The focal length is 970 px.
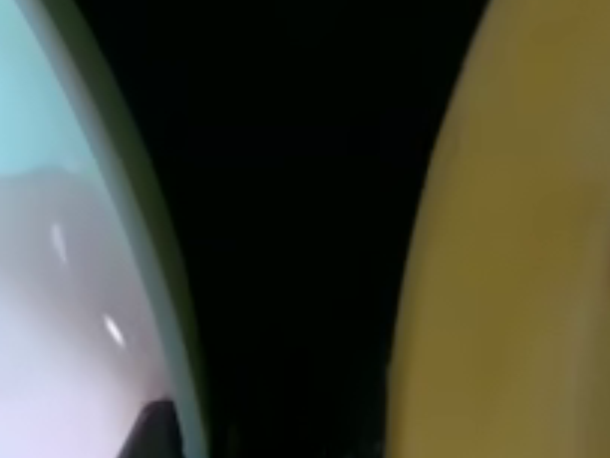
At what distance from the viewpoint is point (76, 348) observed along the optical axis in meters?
0.10

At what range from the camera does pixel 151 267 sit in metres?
0.09

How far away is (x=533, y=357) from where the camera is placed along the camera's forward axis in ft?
0.28

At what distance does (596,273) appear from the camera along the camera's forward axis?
8.1 centimetres

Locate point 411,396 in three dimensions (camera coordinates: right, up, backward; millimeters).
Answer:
(9, -14, -87)

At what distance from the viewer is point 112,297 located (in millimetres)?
98

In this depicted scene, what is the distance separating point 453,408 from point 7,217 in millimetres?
47

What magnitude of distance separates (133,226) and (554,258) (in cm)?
3.7

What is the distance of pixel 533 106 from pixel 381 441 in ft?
0.13

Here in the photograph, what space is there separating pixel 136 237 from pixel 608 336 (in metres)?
0.04

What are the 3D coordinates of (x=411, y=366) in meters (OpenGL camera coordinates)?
(0.009, -0.011, -0.086)

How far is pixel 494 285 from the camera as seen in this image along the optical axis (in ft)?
0.27

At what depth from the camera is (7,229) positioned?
98 mm

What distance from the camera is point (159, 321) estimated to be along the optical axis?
0.301 ft

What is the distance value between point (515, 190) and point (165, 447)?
0.118 ft

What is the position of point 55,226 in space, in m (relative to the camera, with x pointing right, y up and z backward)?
(-0.025, 0.000, -0.096)

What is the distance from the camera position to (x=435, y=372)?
0.282ft
